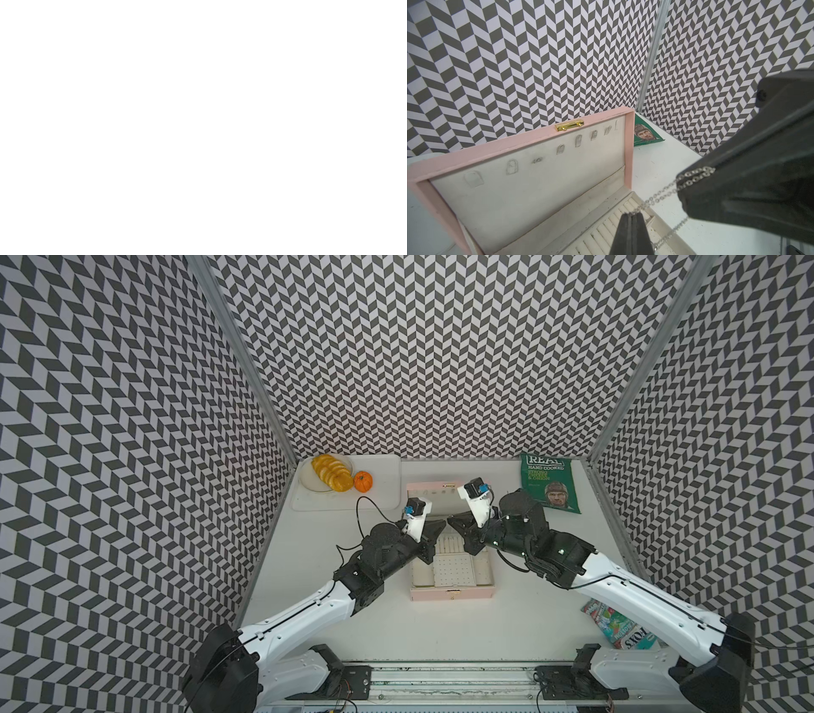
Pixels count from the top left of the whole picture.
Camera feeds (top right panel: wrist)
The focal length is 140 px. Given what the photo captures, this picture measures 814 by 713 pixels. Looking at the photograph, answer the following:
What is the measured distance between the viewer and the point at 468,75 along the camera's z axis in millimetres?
338

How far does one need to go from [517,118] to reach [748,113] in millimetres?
801

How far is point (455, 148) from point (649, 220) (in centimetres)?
53.4

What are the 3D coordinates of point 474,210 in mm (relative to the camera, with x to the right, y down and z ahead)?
(-154, 76, 150)

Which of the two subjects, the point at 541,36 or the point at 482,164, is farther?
the point at 541,36

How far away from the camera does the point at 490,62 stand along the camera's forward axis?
0.351 m

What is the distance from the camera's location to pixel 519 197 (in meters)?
0.178

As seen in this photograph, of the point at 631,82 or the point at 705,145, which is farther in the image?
the point at 631,82

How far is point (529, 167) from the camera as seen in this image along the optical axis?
17.4cm

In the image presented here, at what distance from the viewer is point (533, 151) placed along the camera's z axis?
169mm

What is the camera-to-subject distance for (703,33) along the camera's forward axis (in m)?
0.550

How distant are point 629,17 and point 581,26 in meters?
0.211

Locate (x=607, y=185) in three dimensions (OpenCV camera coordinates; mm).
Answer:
(-24, 102, 297)

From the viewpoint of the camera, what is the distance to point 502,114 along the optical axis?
1.386 ft

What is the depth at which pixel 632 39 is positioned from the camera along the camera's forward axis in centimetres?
60.8

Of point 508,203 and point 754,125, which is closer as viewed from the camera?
point 754,125

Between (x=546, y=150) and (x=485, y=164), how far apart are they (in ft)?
0.189
